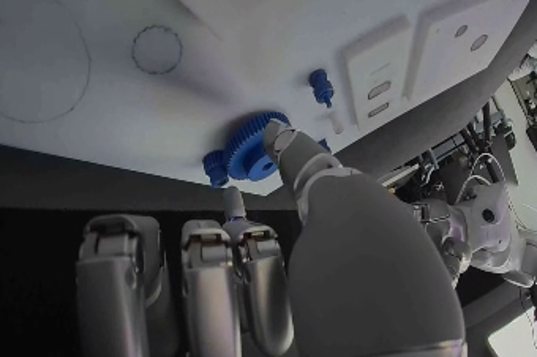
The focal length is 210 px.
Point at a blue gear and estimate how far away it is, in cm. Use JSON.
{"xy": [245, 154], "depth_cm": 15.9}
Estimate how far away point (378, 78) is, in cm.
15.3
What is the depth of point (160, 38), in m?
0.07
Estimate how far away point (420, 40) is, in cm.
12.9
